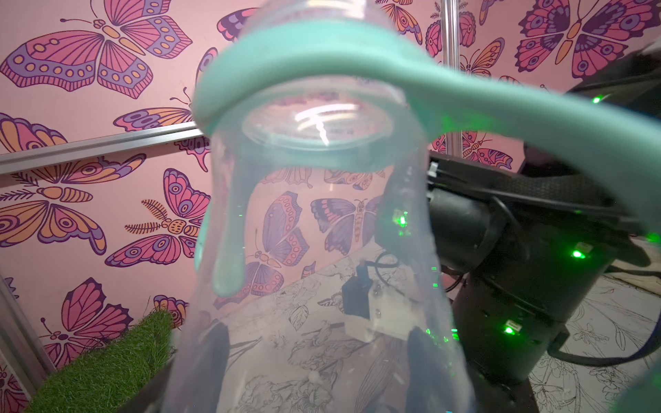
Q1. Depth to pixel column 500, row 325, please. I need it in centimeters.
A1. Approximately 15.1 centimeters.

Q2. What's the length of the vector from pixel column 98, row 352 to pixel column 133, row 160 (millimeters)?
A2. Approximately 350 millimeters.

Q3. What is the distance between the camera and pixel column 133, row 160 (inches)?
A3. Approximately 18.5 inches.

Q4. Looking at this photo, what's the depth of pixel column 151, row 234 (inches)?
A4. Approximately 19.8 inches.

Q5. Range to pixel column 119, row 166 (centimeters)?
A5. Approximately 46.1 centimeters.

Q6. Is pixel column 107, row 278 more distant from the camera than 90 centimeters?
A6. No.

